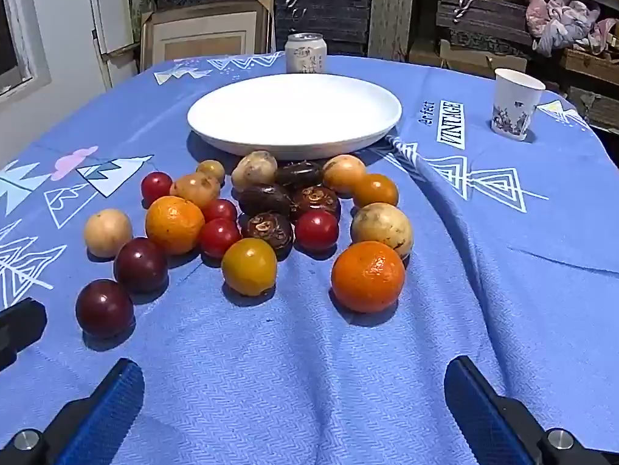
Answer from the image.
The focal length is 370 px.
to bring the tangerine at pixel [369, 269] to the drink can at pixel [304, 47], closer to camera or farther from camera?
farther
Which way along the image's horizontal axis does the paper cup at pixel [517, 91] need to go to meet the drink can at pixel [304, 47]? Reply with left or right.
left
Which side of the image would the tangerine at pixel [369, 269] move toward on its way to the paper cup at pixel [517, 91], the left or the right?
right
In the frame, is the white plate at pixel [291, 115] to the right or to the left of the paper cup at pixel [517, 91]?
left
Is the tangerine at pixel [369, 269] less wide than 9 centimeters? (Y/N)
Y
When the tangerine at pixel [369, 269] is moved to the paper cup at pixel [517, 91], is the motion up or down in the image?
up
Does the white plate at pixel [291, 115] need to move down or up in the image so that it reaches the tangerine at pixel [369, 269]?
down
